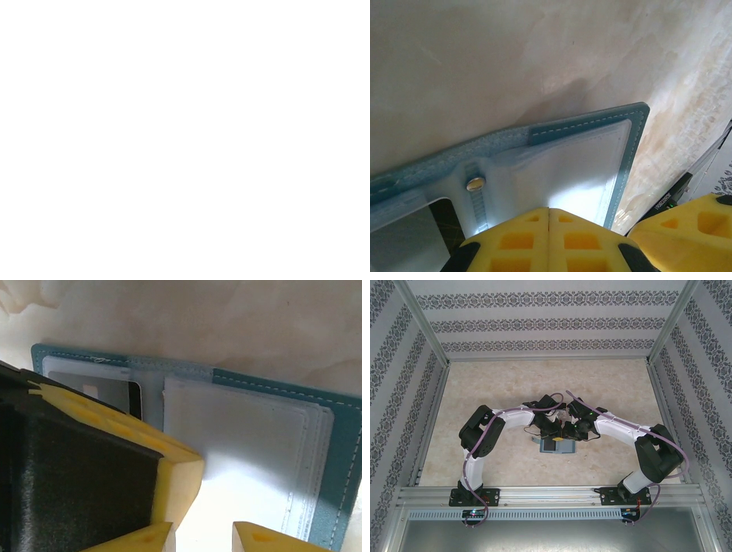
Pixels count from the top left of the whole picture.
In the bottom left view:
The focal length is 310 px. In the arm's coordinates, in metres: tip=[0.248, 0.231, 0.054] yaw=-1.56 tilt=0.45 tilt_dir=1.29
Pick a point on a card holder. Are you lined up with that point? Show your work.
Card holder: at (353, 448)
Where the gripper would land: (246, 471)
Error right in the picture ≈ 0.040 m
Error up in the picture ≈ 0.018 m
Picture right, in the arm's axes = (cos(yaw), sin(yaw)) = (cos(-1.56), sin(-1.56)) = (0.011, -1.000)
Picture up, in the arm's axes = (-sin(yaw), cos(yaw)) = (1.000, 0.011)
Move = error right × picture right + error up × picture up = 0.040 × (0.011, -1.000) + 0.018 × (1.000, 0.011) = (0.018, -0.040) m
Target = tip + move = (0.248, 0.231) + (0.018, -0.040) = (0.266, 0.191) m
Distance to move = √(0.018² + (-0.040)²) = 0.044 m
Lined up (within 0.02 m)? 0.044 ≥ 0.02, so no
